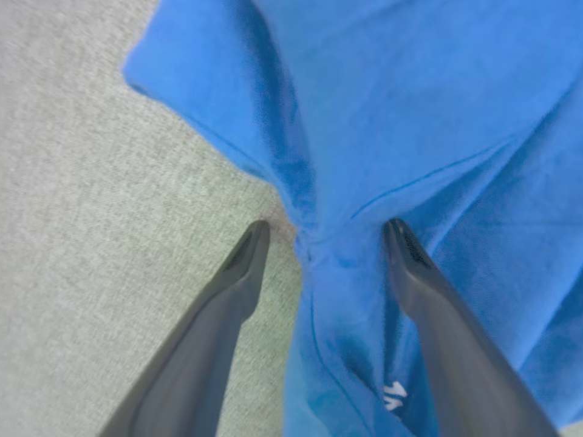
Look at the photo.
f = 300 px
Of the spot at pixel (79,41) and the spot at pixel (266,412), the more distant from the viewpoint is the spot at pixel (266,412).
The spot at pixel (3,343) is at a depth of 6.1 inches.
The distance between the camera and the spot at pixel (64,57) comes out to 4.1 inches.
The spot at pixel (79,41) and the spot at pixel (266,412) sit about 6.1 inches from each other.
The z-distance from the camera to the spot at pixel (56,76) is 4.2 inches.
